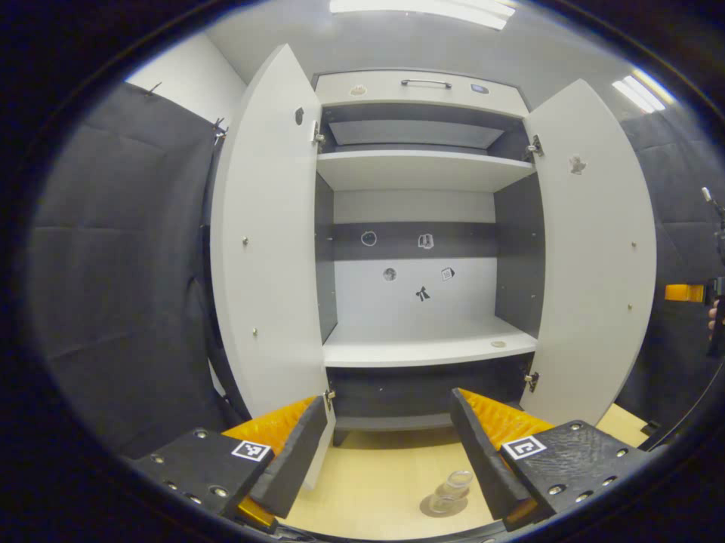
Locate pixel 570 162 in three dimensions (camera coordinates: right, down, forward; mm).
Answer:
(368, -232, 269)

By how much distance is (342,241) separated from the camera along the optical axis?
72.4 centimetres

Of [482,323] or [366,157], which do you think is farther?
[482,323]

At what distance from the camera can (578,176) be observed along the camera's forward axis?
0.261 metres

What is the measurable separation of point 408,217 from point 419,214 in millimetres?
36

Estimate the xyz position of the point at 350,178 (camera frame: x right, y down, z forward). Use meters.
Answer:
(-0.035, -0.274, 0.583)

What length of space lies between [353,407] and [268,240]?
0.529 metres

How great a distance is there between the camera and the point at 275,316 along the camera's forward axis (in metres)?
0.276

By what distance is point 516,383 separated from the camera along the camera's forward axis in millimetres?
476

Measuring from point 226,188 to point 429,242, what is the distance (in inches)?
23.96

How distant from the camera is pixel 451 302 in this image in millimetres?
706

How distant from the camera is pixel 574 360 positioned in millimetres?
282

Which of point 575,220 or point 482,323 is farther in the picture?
point 482,323

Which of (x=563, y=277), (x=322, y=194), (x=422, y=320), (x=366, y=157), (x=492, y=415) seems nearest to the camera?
(x=492, y=415)

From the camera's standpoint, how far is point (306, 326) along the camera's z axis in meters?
0.385

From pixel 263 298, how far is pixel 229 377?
98.7 cm

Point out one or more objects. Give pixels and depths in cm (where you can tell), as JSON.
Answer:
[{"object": "clear glass cup", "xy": [443, 506]}, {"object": "cabinet", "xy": [424, 170], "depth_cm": 50.7}]

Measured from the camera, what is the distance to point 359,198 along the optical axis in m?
0.705
